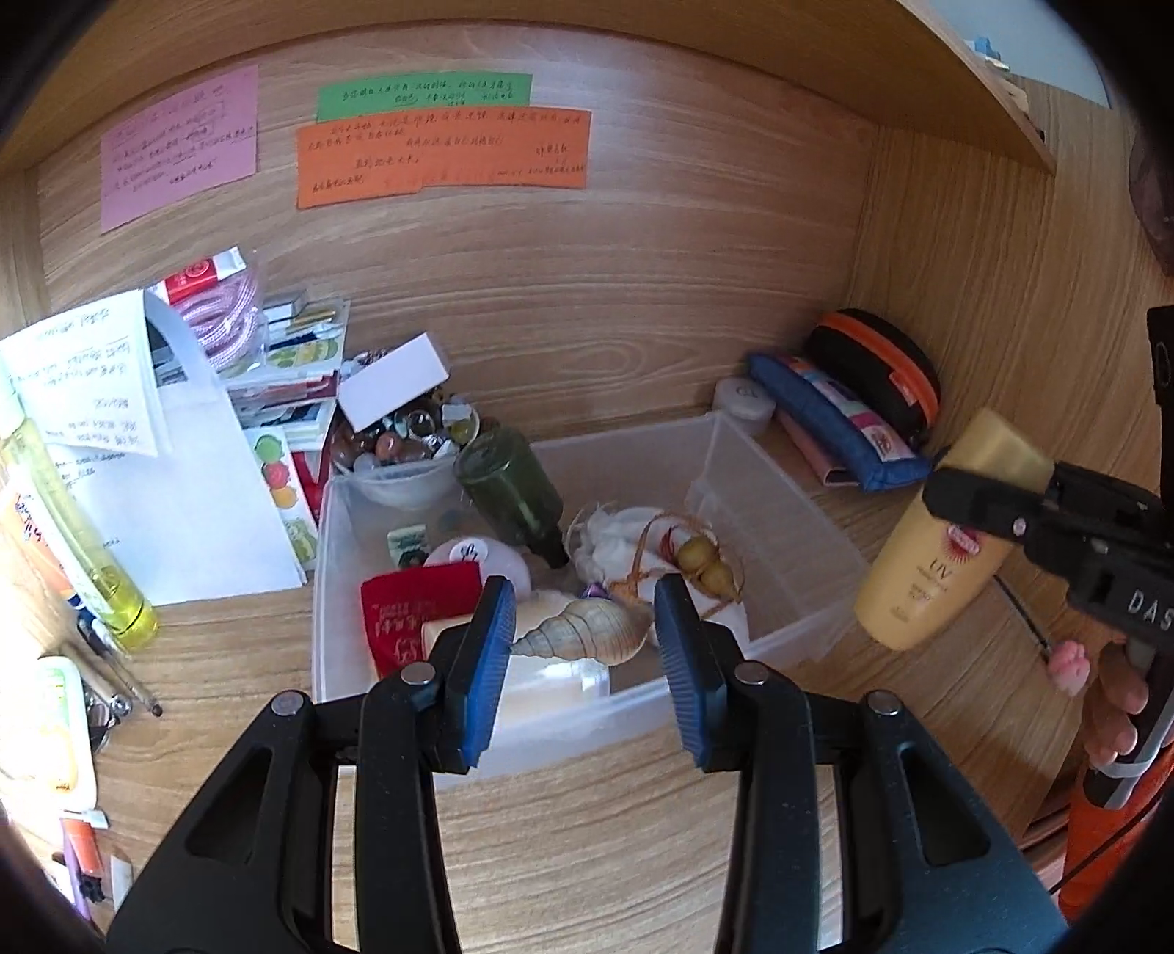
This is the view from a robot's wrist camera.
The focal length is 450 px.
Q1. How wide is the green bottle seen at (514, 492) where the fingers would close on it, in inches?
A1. Around 1.5 inches, I'd say.

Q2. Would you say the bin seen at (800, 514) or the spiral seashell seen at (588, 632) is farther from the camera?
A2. The bin lies farther out.

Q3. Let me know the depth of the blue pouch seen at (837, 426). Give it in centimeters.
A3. Maybe 34.4 centimeters.

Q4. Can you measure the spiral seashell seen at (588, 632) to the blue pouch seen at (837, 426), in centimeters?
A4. That's roughly 32.7 centimeters.

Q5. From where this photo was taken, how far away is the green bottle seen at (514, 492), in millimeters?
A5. Roughly 216 millimeters.

